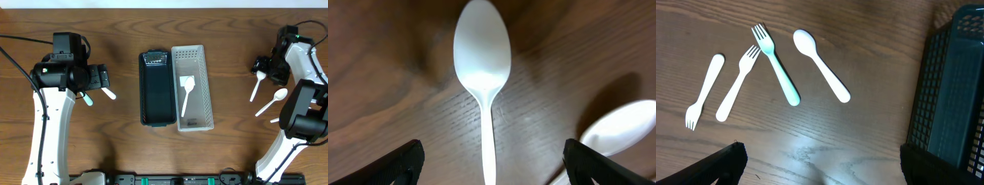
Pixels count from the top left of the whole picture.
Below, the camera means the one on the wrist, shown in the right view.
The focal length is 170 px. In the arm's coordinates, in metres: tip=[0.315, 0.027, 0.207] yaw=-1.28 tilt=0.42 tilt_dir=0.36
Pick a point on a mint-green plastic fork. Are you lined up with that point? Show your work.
Mint-green plastic fork: at (776, 65)
Spot straight below the gripper: (823, 106)
Offset right in the picture ≈ -0.089 m
Offset up in the picture ≈ 0.076 m
Picture right, in the arm's axes = (cos(yaw), sin(yaw)) = (cos(-1.28), sin(-1.28)) = (0.287, -0.958)
Picture up, in the arm's axes = (-sin(yaw), cos(yaw)) = (0.958, 0.287)
Move = offset right · picture right + offset up · picture up = -0.089 · (0.287, -0.958) + 0.076 · (0.958, 0.287) = (0.047, 0.107) m
New position = tip + move = (0.315, 0.027) + (0.047, 0.107) = (0.362, 0.134) m
Length of the move = √(0.047² + 0.107²) = 0.117 m
Lined up (within 0.02 m)? 0.117 ≥ 0.02, so no
